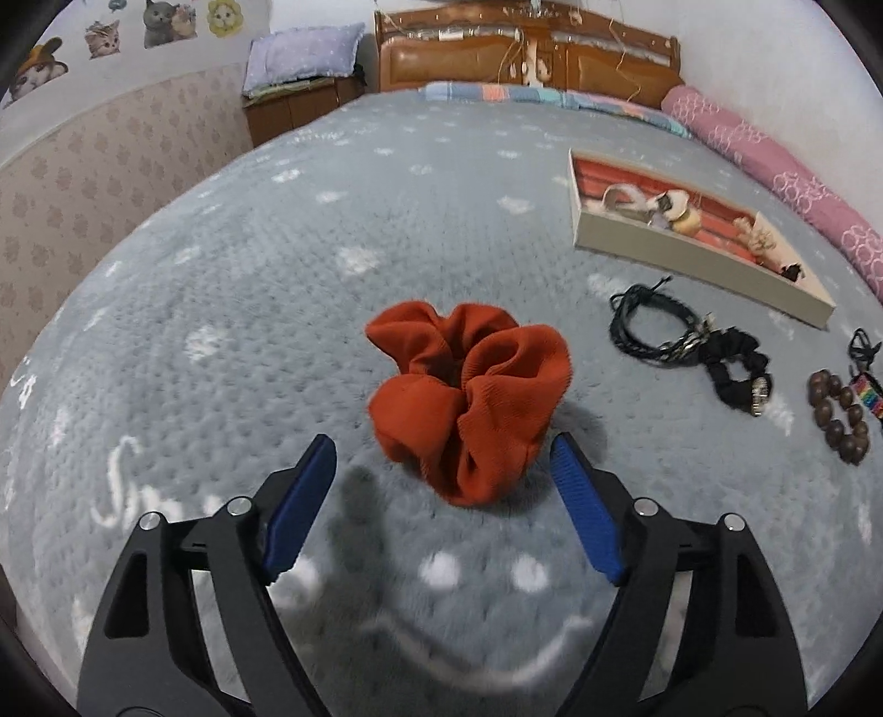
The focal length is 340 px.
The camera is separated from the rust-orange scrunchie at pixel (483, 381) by 11cm.
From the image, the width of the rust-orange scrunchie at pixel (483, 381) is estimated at 6cm.
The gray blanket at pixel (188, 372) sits 16cm from the camera.
